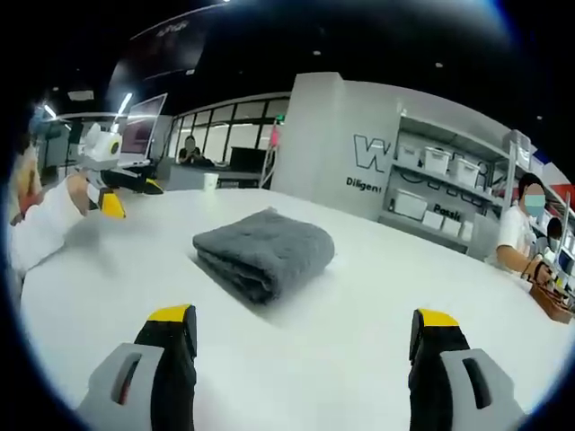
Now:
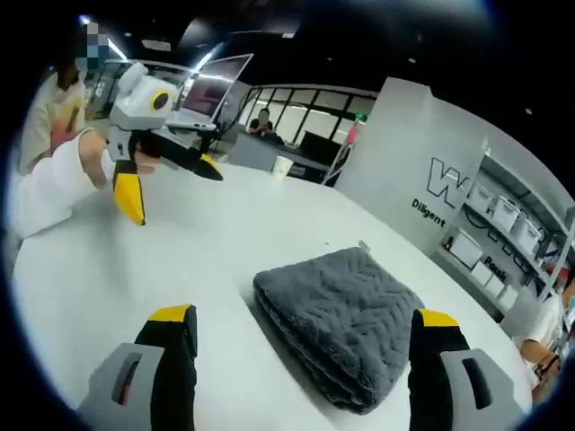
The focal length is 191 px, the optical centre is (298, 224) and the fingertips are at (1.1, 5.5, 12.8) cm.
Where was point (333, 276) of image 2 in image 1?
[250, 228]
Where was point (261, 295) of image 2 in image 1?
[199, 248]
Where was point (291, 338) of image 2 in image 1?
[220, 263]
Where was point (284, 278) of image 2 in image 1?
[213, 235]
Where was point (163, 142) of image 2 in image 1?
[119, 176]
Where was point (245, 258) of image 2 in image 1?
[190, 240]
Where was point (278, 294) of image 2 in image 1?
[209, 242]
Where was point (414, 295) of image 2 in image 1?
[314, 226]
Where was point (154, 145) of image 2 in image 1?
[114, 180]
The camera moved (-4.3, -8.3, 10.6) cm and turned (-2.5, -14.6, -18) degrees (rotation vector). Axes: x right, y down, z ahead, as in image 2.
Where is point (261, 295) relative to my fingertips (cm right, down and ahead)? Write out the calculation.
In image 1: (199, 248)
Lens distortion: too large to triangulate
Depth by eye ~ 17.7 cm
Right of the camera ~ -3.6 cm
Down from the camera ~ 7.1 cm
From the fingertips = (right, down, depth) - fingertips = (-3.6, 7.1, 17.7) - (1.1, 5.5, 12.8) = (-4.7, 1.6, 4.9) cm
Would closing now pinch that exact spot? no
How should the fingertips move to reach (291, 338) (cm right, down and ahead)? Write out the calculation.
In image 1: (220, 263)
Lens distortion: too large to triangulate
Depth by eye ~ 14.5 cm
Right of the camera ~ -0.6 cm
Down from the camera ~ 10.0 cm
From the fingertips = (right, down, depth) - fingertips = (-0.6, 10.0, 14.5) - (1.1, 5.5, 12.8) = (-1.7, 4.5, 1.7) cm
Would closing now pinch that exact spot? no
